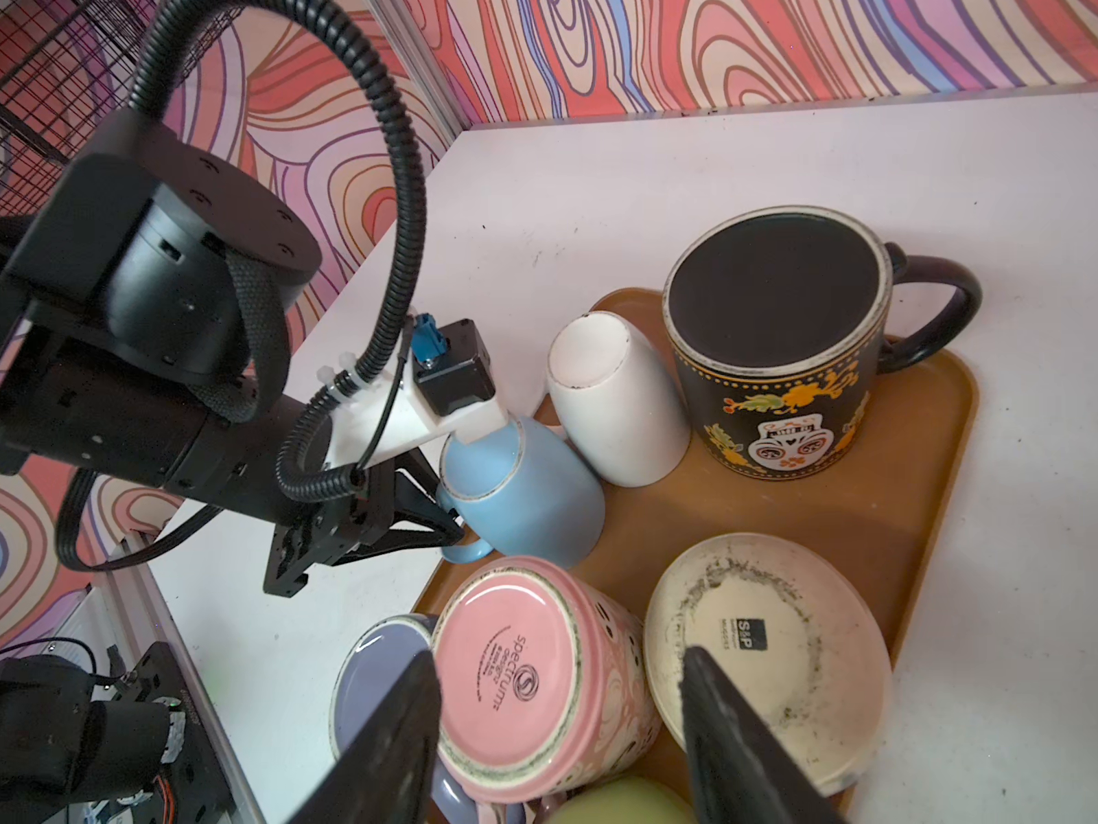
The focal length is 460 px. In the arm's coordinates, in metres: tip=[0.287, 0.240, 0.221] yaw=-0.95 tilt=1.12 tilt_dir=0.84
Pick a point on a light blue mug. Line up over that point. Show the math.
Light blue mug: pixel (526, 493)
Spot straight below the gripper: (701, 718)
Error right in the image ~ -0.064 m
Error up in the image ~ 0.099 m
Image right, in the arm's axes = (cos(yaw), sin(yaw)) = (cos(-0.95), sin(-0.95)) = (0.582, -0.813)
Image up, in the arm's axes = (-sin(yaw), cos(yaw)) = (0.813, 0.582)
Move = error right * image right + error up * image up = -0.064 * (0.582, -0.813) + 0.099 * (0.813, 0.582) = (0.043, 0.110) m
Target = tip + move = (0.287, 0.240) + (0.043, 0.110) = (0.330, 0.350) m
Length of the move = sqrt(0.043**2 + 0.110**2) = 0.118 m
Already lined up (within 0.02 m)? 0.118 >= 0.02, so no
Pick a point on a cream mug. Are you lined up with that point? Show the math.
Cream mug: pixel (766, 641)
Spot straight below the gripper: (701, 718)
Error right in the image ~ 0.042 m
Error up in the image ~ 0.019 m
Image right, in the arm's axes = (cos(yaw), sin(yaw)) = (cos(-0.95), sin(-0.95)) = (0.582, -0.813)
Image up, in the arm's axes = (-sin(yaw), cos(yaw)) = (0.813, 0.582)
Move = error right * image right + error up * image up = 0.042 * (0.582, -0.813) + 0.019 * (0.813, 0.582) = (0.040, -0.023) m
Target = tip + move = (0.287, 0.240) + (0.040, -0.023) = (0.327, 0.217) m
Length of the move = sqrt(0.040**2 + (-0.023)**2) = 0.046 m
Lined up (within 0.02 m)? 0.046 >= 0.02, so no
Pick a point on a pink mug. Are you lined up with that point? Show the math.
Pink mug: pixel (526, 677)
Spot straight below the gripper: (701, 718)
Error right in the image ~ -0.050 m
Error up in the image ~ 0.010 m
Image right, in the arm's axes = (cos(yaw), sin(yaw)) = (cos(-0.95), sin(-0.95)) = (0.582, -0.813)
Image up, in the arm's axes = (-sin(yaw), cos(yaw)) = (0.813, 0.582)
Move = error right * image right + error up * image up = -0.050 * (0.582, -0.813) + 0.010 * (0.813, 0.582) = (-0.021, 0.046) m
Target = tip + move = (0.287, 0.240) + (-0.021, 0.046) = (0.266, 0.286) m
Length of the move = sqrt((-0.021)**2 + 0.046**2) = 0.051 m
Lined up (within 0.02 m)? 0.051 >= 0.02, so no
